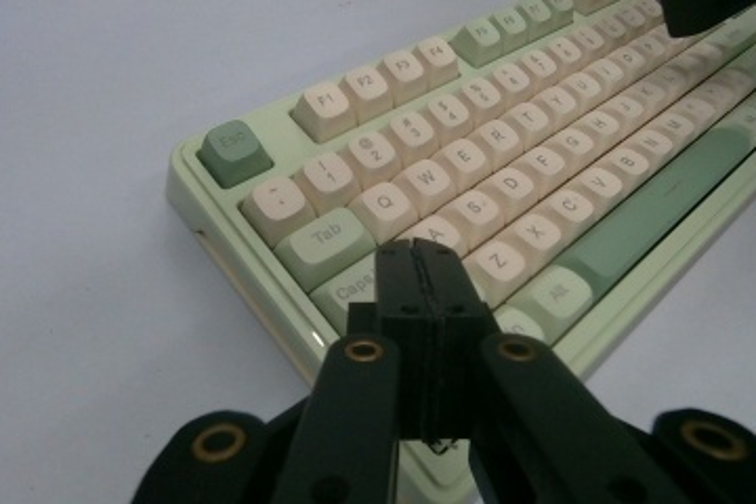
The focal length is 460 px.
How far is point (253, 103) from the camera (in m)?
0.22
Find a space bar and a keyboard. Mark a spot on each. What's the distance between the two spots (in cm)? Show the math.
Space bar: at (612, 246), depth ≈ 15.0 cm
Keyboard: at (559, 141), depth ≈ 17.5 cm
Offset in the image plane ≈ 4.1 cm
Depth offset = 17.5 − 15.0 = 2.5 cm
Straight-line distance = √(offset in the image plane² + depth offset²) = √(4.1² + 2.5²) = 4.8 cm
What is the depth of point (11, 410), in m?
0.13
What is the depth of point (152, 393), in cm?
13.9
